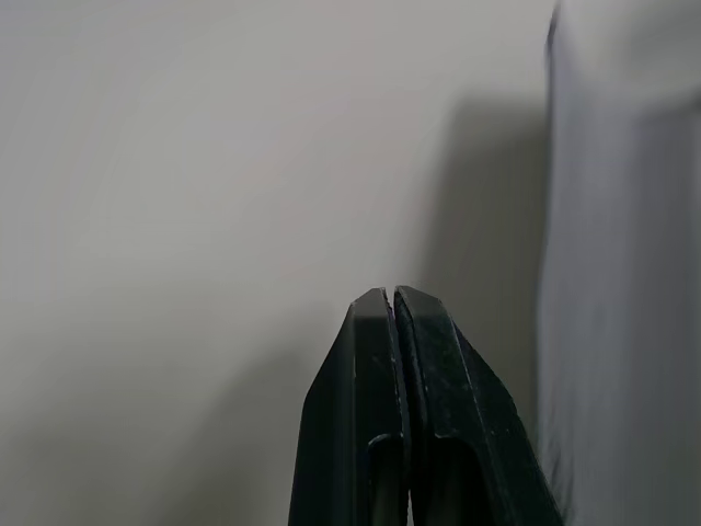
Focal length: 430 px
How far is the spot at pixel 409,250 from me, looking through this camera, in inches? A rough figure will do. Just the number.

6

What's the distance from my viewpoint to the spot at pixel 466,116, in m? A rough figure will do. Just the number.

0.17

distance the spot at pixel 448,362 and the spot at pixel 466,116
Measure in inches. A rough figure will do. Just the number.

5

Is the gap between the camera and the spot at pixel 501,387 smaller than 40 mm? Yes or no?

No

